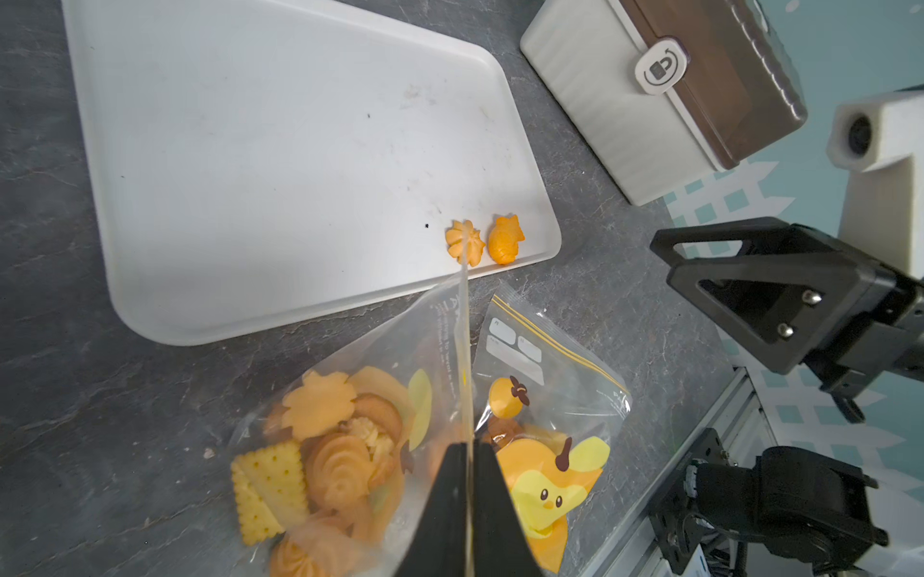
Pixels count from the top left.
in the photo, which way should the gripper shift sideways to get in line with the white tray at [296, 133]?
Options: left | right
left
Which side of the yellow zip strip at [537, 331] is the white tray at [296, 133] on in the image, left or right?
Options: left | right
left
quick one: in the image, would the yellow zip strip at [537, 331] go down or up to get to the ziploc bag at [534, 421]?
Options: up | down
down
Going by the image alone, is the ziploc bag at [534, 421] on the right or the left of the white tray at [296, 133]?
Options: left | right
right
